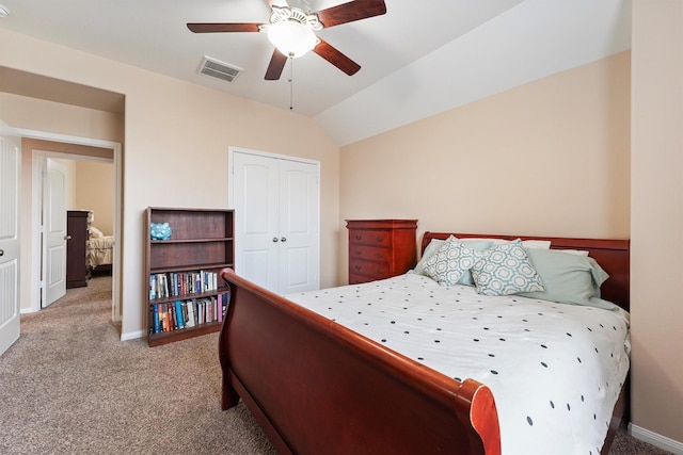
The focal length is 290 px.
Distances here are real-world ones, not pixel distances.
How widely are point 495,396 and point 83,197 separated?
27.8 feet

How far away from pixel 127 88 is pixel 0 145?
1.08 metres

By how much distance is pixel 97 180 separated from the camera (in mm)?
6559

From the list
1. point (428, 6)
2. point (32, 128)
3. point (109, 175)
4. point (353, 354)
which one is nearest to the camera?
point (353, 354)

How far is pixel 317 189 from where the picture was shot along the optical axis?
4230 millimetres

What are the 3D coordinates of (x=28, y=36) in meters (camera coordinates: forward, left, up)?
(2.35, 2.57, 1.57)

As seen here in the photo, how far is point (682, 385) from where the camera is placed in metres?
1.42

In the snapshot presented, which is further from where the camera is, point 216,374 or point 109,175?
point 109,175

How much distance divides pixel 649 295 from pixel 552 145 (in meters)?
1.26

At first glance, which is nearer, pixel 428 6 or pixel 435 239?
pixel 428 6

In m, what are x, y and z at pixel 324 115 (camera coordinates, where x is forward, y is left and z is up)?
(3.94, 0.23, 1.54)

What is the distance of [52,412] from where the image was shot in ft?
5.61

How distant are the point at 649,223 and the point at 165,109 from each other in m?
3.95

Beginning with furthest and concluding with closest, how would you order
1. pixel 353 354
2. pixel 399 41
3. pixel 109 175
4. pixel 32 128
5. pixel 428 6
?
1. pixel 109 175
2. pixel 32 128
3. pixel 399 41
4. pixel 428 6
5. pixel 353 354

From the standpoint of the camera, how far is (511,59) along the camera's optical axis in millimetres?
2311

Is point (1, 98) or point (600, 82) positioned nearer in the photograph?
point (600, 82)

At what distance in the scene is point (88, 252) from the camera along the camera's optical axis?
5.53 m

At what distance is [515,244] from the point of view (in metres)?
2.03

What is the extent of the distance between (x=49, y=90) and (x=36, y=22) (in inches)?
26.7

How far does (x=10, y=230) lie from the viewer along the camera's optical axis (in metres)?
2.56

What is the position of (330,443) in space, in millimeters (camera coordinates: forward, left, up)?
(952, 37, -721)

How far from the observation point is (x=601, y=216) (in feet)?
6.65

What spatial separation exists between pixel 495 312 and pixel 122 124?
408 cm
